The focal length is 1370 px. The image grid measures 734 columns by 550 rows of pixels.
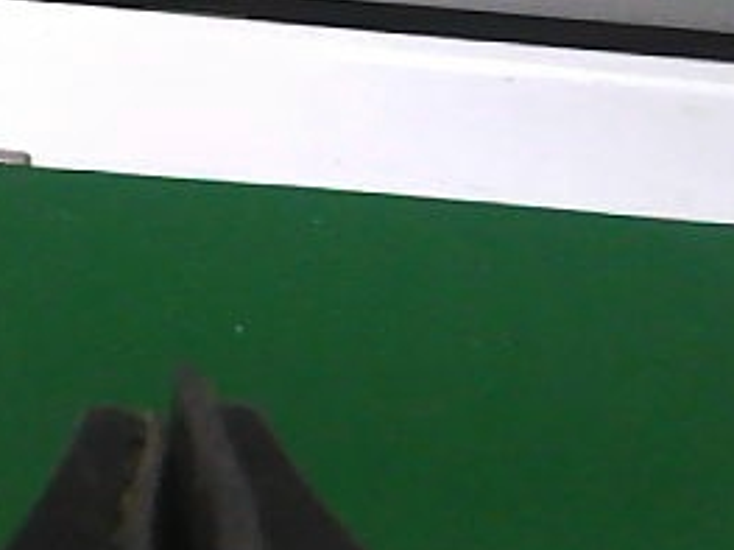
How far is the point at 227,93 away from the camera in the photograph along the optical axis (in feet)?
1.739

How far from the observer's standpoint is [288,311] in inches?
14.56

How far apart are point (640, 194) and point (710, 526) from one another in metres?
0.210

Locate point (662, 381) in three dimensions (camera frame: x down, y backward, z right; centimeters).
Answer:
(2.7, -38.3, 7.7)

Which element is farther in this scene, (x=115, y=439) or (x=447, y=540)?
(x=447, y=540)

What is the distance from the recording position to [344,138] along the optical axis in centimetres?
52.7

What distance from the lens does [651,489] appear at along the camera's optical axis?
14.08 inches

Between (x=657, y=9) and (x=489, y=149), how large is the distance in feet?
0.357

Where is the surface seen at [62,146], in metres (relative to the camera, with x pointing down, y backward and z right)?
(-0.046, -0.490, -0.110)

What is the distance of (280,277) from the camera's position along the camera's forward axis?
1.235 ft

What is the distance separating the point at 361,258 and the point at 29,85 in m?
0.187

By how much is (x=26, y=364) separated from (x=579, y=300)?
0.155m

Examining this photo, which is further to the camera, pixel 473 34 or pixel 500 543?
pixel 473 34

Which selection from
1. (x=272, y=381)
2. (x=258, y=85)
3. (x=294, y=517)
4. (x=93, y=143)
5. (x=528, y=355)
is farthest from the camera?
(x=258, y=85)

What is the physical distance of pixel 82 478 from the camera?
9.6cm

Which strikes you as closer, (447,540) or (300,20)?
(447,540)

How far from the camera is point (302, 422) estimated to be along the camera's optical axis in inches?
13.65

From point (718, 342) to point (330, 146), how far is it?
0.584ft

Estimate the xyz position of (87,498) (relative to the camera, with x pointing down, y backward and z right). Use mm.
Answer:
(15, -93, -19)

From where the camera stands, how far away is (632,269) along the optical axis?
1.340 feet

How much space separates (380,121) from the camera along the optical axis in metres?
0.538

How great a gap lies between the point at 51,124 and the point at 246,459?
16.36 inches

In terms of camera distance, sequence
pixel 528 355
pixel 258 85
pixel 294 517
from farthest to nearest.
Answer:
pixel 258 85
pixel 528 355
pixel 294 517
